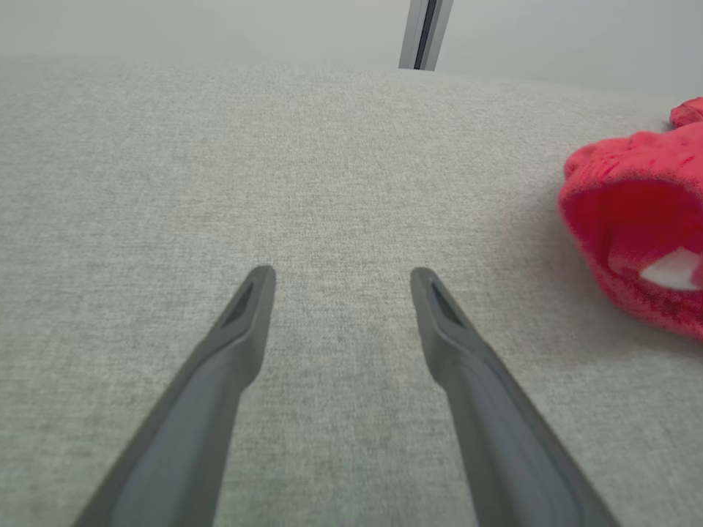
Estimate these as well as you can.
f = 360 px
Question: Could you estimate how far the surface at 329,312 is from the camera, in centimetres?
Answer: 13.3 centimetres

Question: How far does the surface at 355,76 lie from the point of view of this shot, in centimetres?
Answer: 30.3 centimetres

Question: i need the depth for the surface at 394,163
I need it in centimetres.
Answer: 20.1 centimetres

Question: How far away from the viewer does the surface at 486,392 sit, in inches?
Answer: 2.6 inches

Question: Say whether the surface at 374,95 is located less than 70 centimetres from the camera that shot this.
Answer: Yes

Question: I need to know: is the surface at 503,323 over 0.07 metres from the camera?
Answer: Yes

